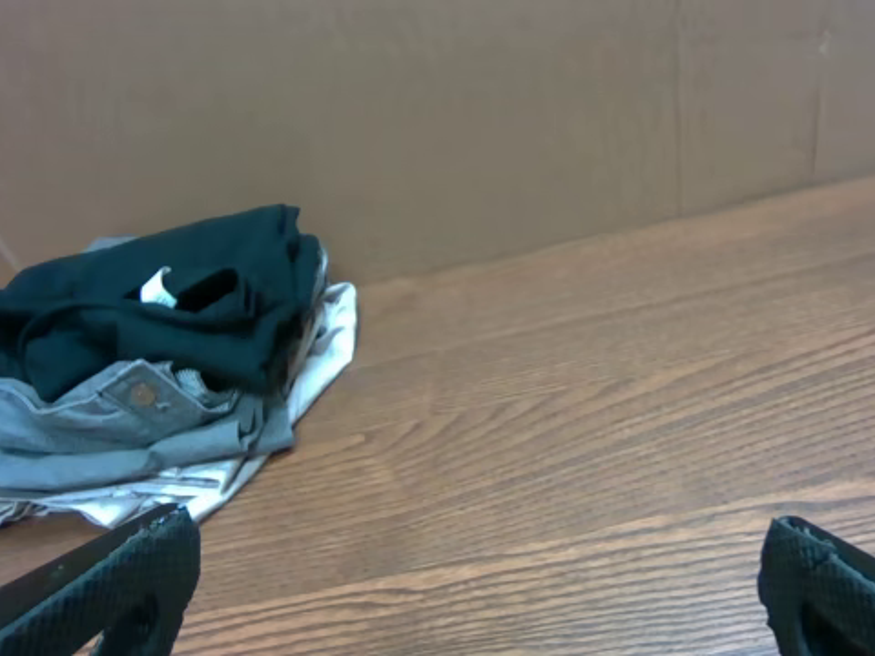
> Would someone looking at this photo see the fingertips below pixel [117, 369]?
Yes.
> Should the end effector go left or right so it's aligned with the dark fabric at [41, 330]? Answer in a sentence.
Pretty sure it's left.
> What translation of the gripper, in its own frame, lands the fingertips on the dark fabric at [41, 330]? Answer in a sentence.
Move 0.296 m to the left, 0.100 m down and 0.280 m forward.
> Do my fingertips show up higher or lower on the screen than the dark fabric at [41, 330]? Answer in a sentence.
The fingertips are lower in the 2D image.
